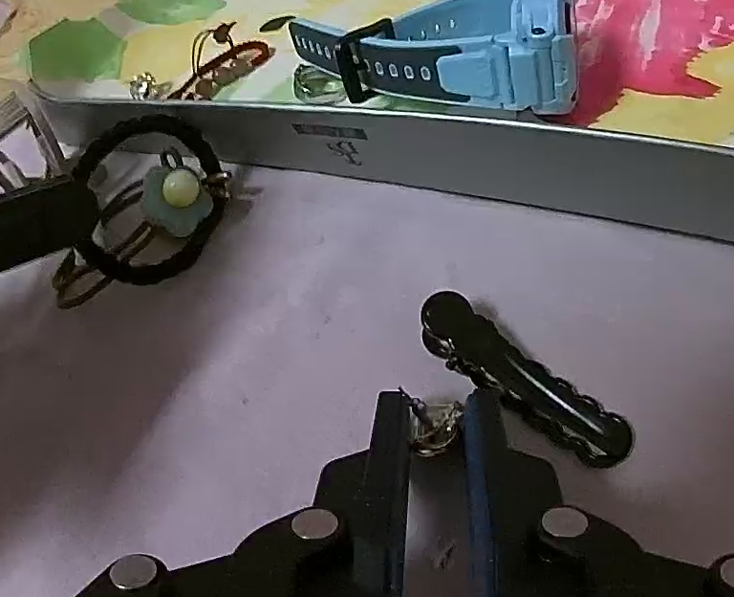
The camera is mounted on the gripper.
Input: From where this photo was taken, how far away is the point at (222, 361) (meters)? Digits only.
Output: 0.155
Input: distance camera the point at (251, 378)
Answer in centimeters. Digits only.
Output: 15.0
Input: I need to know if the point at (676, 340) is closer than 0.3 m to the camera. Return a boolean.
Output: true
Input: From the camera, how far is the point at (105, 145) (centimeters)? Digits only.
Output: 17.6
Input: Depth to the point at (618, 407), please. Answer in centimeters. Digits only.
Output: 12.0
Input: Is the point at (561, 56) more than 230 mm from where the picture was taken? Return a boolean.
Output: false
